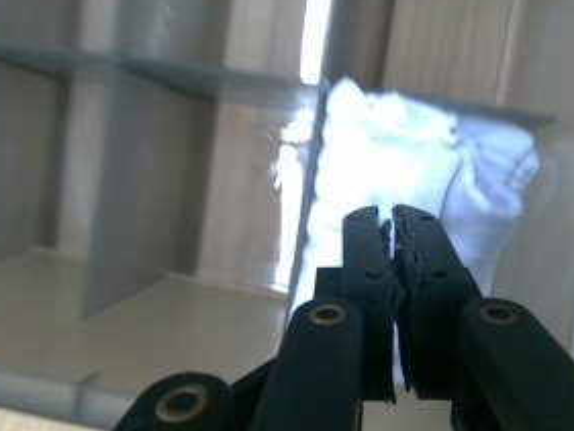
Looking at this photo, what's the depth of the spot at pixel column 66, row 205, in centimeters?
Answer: I'd estimate 18.7 centimeters.
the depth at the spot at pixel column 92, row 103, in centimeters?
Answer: Looks like 18.2 centimeters.
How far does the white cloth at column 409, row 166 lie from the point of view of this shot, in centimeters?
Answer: The white cloth at column 409, row 166 sits about 9.6 centimeters away.
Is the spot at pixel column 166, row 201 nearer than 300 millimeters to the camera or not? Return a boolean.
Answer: true
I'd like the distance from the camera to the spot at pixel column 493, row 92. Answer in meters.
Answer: Close to 0.147 meters.
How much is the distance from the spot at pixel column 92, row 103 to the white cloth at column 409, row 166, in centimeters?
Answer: Roughly 13.7 centimeters in a straight line.
